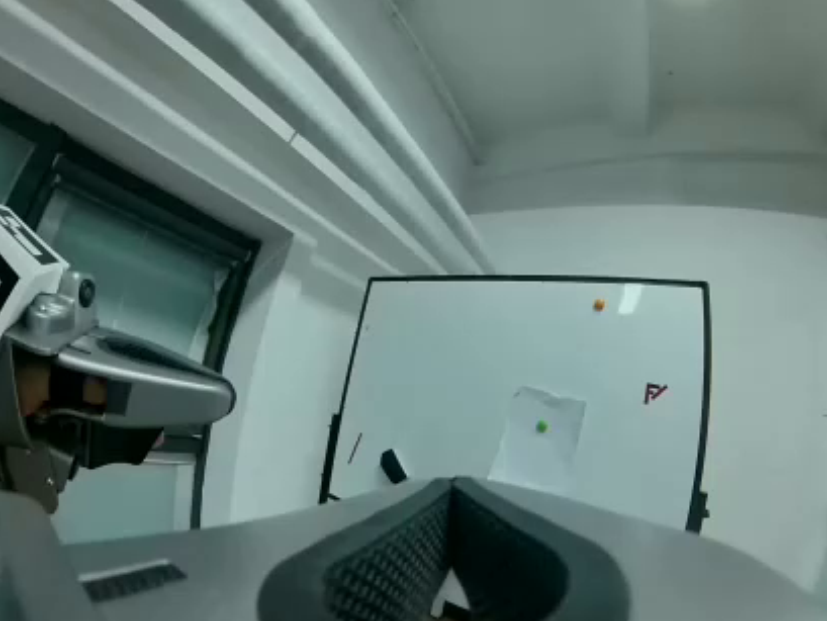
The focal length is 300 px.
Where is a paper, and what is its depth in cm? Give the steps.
Location: (542, 425)
Edge pixels: (503, 431), (574, 447)
Span in pixels = sqrt((574 - 503)^2 + (447 - 431)^2) = 73 px
True span: about 20.6 cm
Depth = focal length * true span / span in pixels = 300 * 20.6 / 73 = 84.7 cm
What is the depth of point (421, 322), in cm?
108.4
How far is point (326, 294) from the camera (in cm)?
128.6
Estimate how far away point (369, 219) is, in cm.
137.3
